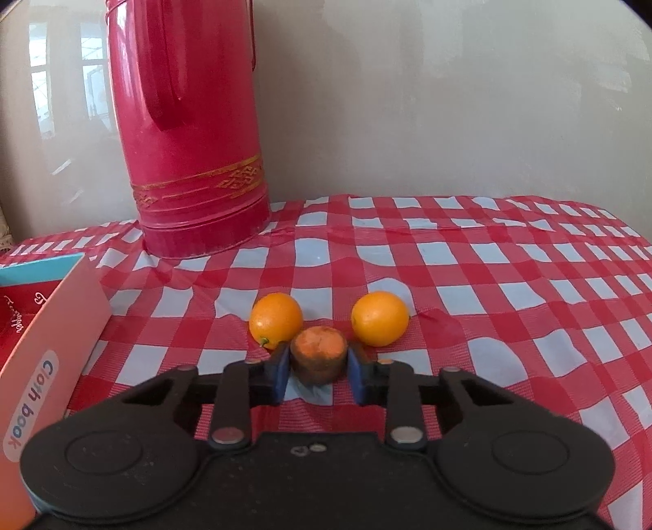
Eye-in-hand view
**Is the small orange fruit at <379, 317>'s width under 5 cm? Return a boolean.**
True

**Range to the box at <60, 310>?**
13.6 cm.

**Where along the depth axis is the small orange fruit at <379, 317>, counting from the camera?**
15.6 cm.

